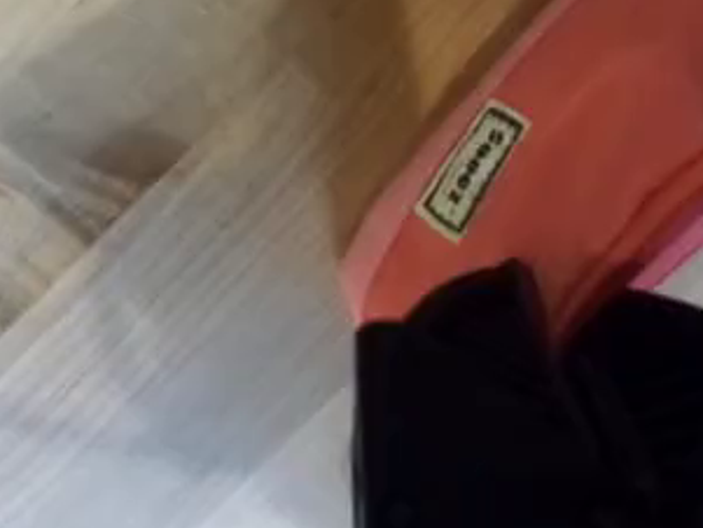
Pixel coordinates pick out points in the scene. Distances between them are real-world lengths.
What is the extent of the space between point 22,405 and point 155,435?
0.041m

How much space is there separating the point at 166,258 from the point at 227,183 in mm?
29

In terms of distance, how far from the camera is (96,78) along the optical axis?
0.746 feet

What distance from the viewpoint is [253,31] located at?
234 mm

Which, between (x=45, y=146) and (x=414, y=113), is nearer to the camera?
(x=45, y=146)

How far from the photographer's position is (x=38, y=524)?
26.8 cm

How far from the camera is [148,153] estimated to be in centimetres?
23.8

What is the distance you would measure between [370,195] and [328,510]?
11.3 centimetres

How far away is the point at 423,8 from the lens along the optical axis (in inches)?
9.63

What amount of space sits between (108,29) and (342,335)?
116 mm

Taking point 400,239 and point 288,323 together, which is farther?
point 288,323

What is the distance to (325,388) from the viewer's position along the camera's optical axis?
0.916ft

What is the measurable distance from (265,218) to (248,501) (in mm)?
98

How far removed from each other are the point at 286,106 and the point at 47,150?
0.067m

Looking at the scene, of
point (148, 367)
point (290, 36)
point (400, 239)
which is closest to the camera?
point (400, 239)

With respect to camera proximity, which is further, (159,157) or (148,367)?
(148,367)

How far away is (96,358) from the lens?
0.254 meters

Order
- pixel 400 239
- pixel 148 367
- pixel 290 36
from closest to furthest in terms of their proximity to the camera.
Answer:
pixel 400 239 → pixel 290 36 → pixel 148 367

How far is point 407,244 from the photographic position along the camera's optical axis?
21.4cm

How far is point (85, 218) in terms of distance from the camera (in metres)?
0.239

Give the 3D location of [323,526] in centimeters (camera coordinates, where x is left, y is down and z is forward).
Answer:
(1.0, 9.1, 29.8)

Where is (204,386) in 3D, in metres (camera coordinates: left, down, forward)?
(0.046, 0.038, 0.267)

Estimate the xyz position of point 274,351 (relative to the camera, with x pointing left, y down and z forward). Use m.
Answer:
(0.024, 0.028, 0.270)
